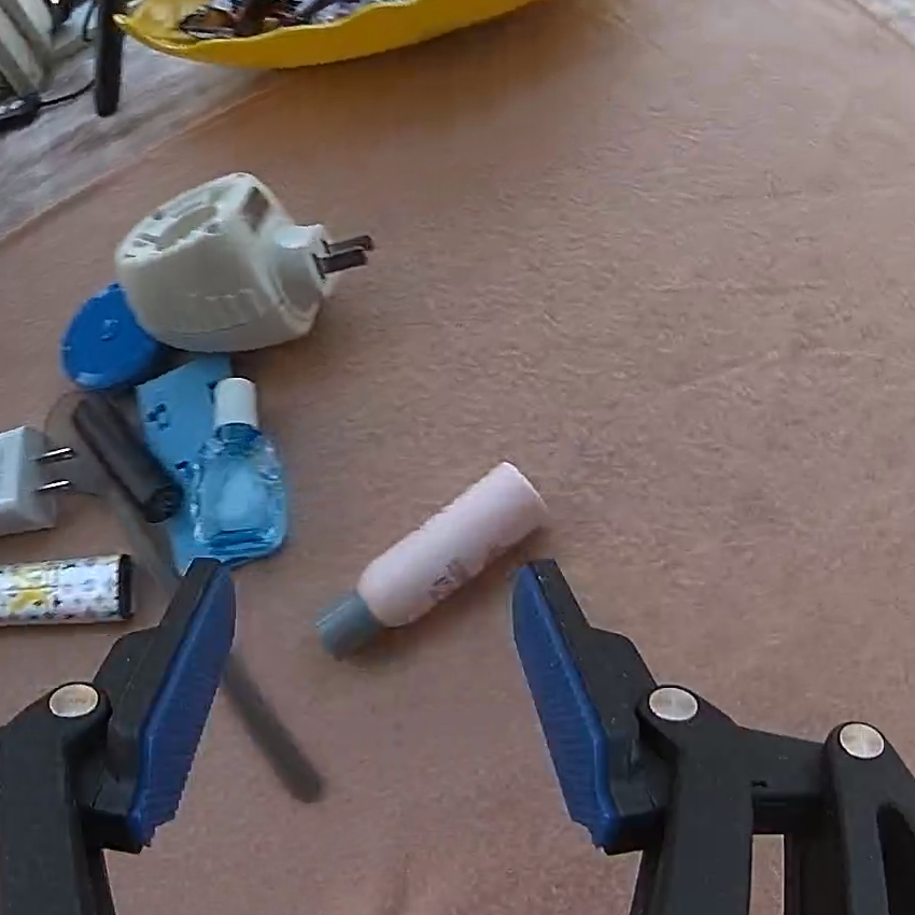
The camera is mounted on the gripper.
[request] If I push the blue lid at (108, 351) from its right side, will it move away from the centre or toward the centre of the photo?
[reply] away from the centre
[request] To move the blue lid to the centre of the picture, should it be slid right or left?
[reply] right
